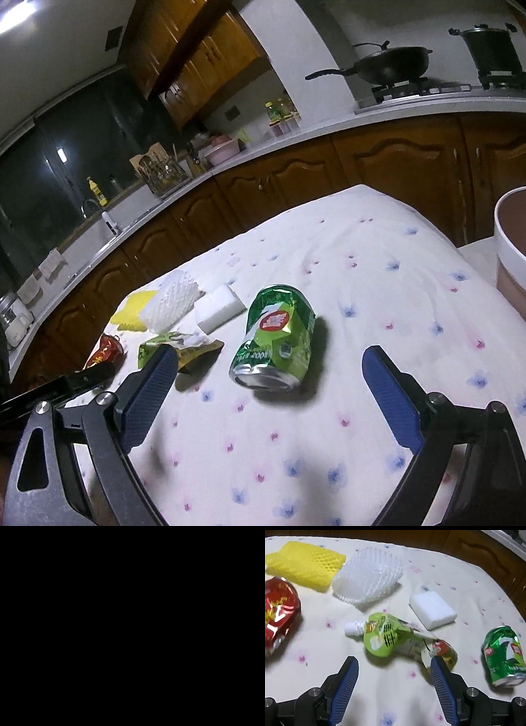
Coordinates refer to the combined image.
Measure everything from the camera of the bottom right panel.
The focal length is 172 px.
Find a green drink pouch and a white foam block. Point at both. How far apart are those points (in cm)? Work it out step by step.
Green drink pouch: pixel (390, 638), depth: about 17.5 cm
White foam block: pixel (433, 610), depth: about 25.1 cm
Offset in the image plane: about 7.0 cm
Depth offset = 25.1 - 17.5 = 7.6 cm
Total distance = sqrt(offset in the image plane^2 + depth offset^2) = sqrt(7.0^2 + 7.6^2) = 10.3 cm
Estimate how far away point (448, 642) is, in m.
0.238
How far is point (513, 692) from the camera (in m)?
0.200
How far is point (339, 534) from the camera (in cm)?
126.2
